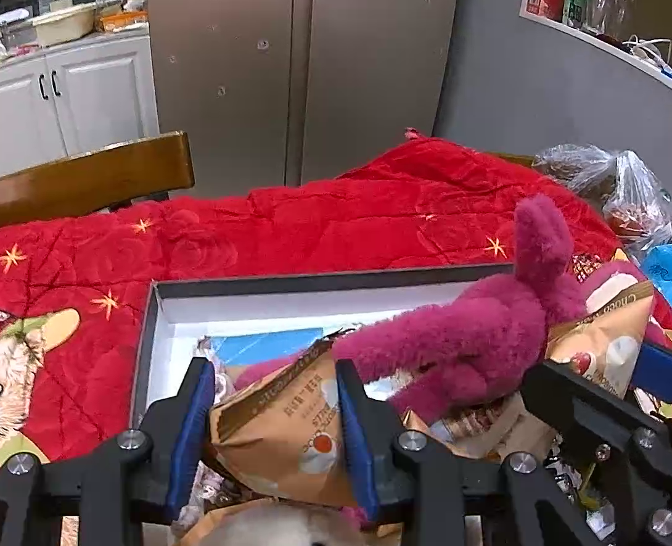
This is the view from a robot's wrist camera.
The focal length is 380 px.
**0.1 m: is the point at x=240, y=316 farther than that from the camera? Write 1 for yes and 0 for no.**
1

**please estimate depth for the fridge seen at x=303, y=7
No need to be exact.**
0.84 m

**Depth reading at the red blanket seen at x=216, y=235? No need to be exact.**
0.30 m

